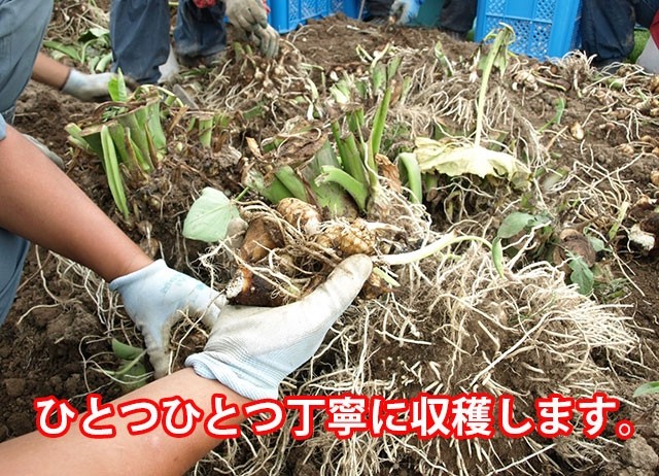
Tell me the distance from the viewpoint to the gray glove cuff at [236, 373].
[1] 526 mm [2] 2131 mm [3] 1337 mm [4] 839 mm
4

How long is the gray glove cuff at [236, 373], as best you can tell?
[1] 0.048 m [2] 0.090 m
2

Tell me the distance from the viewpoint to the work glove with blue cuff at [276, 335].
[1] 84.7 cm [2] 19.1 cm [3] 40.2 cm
1

